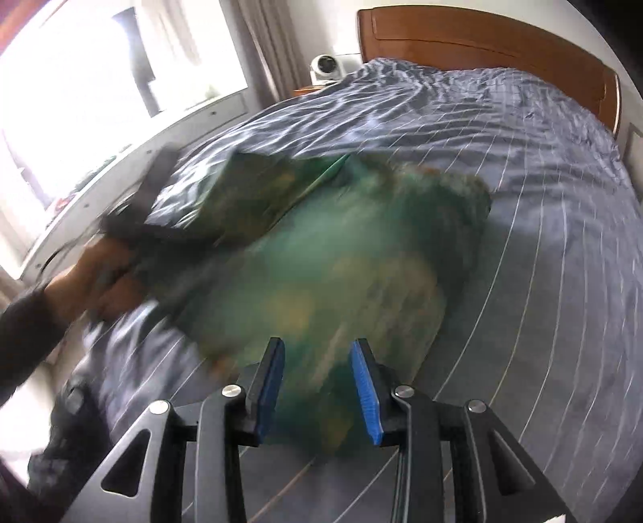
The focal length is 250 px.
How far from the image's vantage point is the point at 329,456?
0.150 metres

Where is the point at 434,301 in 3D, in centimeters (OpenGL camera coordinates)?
(8.9, -1.8, -17.4)

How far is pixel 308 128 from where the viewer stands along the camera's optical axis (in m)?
0.606

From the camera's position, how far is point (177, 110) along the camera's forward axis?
1956 mm

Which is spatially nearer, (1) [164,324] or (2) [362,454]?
(2) [362,454]

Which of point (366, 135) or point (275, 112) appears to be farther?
point (275, 112)

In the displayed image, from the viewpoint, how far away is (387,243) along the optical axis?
166 mm

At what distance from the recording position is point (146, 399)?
0.724 ft

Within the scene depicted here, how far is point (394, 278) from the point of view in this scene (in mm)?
161

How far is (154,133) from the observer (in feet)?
4.621

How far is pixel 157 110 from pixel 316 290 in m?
3.075

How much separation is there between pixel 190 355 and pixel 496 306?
1.093ft

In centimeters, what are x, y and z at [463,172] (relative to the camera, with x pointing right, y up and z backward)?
(26.6, 19.4, -36.8)

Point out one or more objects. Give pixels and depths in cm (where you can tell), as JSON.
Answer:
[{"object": "garment", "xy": [321, 257], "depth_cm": 16.4}, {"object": "wooden headboard", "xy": [482, 36]}]

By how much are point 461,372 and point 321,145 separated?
0.518 m

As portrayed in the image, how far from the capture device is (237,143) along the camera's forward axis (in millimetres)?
610

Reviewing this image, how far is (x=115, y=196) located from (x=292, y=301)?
6.744ft

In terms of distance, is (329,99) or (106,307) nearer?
(106,307)
